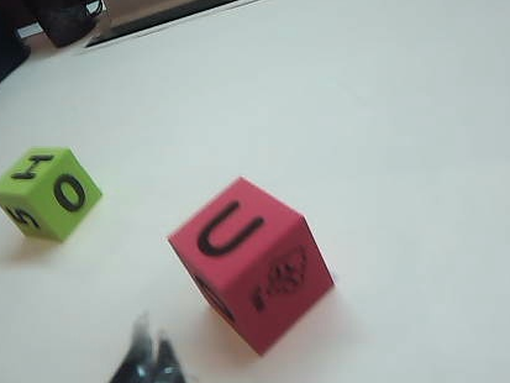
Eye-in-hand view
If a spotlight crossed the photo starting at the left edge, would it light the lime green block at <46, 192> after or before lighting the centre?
Before

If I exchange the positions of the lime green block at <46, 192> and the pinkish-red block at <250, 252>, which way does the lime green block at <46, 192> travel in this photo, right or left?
Right

